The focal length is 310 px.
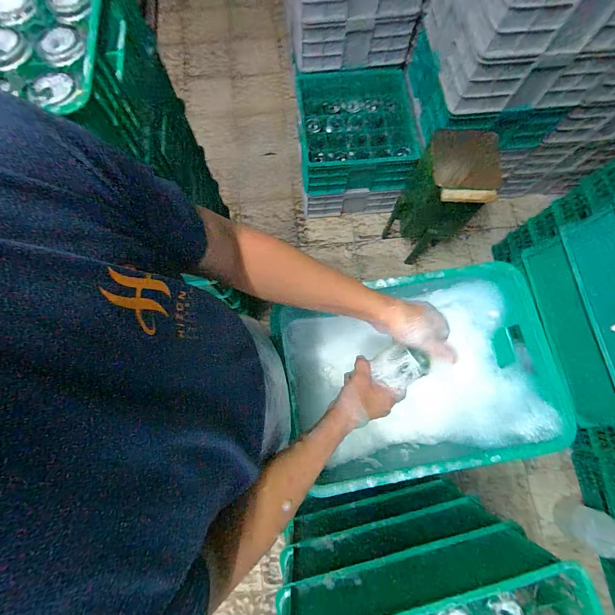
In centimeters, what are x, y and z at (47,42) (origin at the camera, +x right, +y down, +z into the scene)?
(-30.3, -30.9, 35.6)

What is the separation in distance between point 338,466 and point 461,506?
12.24 inches

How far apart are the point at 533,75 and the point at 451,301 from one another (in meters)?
0.91

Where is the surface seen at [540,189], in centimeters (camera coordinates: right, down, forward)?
(128.3, -64.9, 167.9)

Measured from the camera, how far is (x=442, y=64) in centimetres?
122.5

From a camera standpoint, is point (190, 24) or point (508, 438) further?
point (190, 24)

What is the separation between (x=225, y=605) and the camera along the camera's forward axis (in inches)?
50.89

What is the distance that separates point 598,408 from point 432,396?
19.10 inches

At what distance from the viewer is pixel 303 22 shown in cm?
126.7

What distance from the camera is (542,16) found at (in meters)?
0.84

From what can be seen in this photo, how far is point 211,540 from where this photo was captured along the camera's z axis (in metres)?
0.34

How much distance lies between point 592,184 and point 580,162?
0.67 meters

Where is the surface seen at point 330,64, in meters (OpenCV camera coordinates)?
(0.102, -1.078, 1.354)

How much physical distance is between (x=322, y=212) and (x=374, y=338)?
40.14 inches

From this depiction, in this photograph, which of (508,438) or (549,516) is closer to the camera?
(508,438)

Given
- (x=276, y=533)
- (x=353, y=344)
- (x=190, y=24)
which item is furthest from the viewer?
(x=190, y=24)

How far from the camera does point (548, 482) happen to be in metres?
1.37

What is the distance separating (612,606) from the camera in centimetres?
104.7

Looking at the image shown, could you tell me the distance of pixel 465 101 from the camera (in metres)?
1.09

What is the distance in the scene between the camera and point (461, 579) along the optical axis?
19.04 inches

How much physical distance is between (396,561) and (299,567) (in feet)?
0.73

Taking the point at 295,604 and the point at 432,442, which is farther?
the point at 432,442

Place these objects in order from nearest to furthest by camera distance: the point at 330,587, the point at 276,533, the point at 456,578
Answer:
the point at 276,533
the point at 456,578
the point at 330,587
